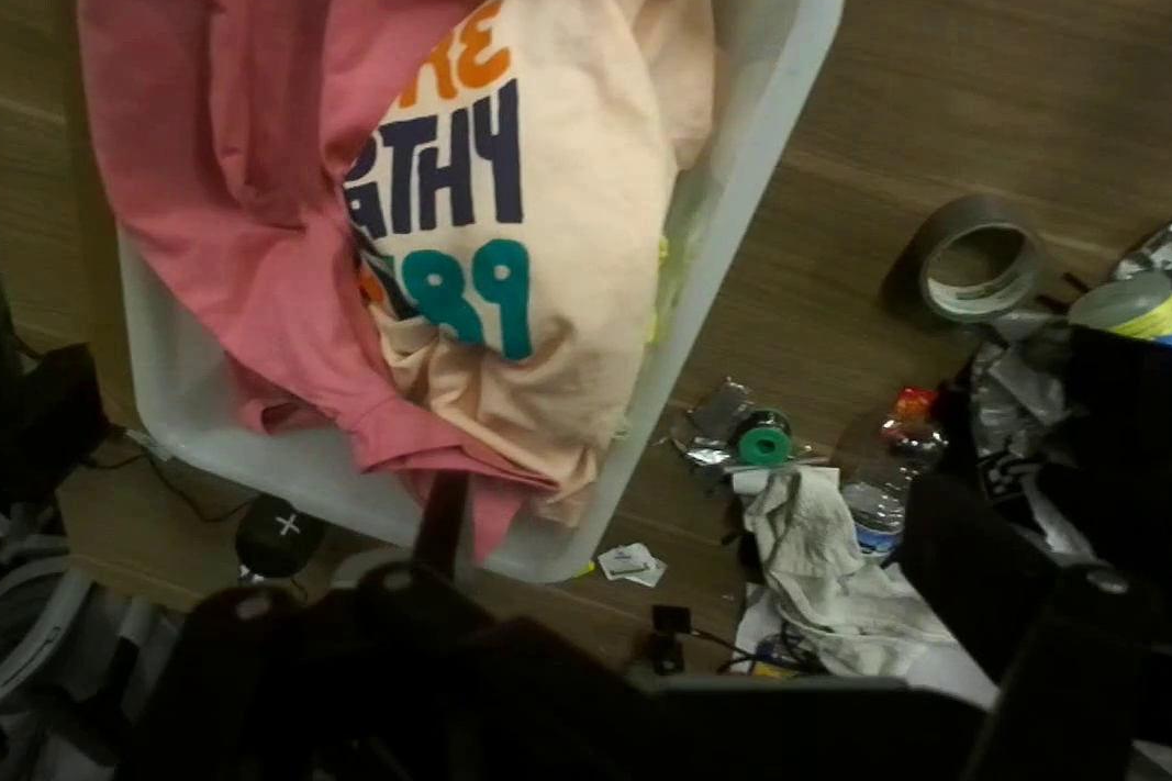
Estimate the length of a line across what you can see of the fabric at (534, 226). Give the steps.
Actual size ~ 12.5 cm
Endpoints: (349, 172), (658, 263)
Size in pixels = sqrt((658 - 349)**2 + (263 - 172)**2) = 322 px
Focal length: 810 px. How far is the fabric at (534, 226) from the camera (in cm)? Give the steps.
Depth = focal length * actual size / size in pixels = 810 * 12.5 / 322 = 31.4 cm
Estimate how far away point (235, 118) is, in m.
0.355
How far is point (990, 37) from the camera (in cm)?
56.4
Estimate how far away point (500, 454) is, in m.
0.365
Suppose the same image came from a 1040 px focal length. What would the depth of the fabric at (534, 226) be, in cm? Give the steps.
Depth = focal length * actual size / size in pixels = 1040 * 12.5 / 322 = 40.4 cm
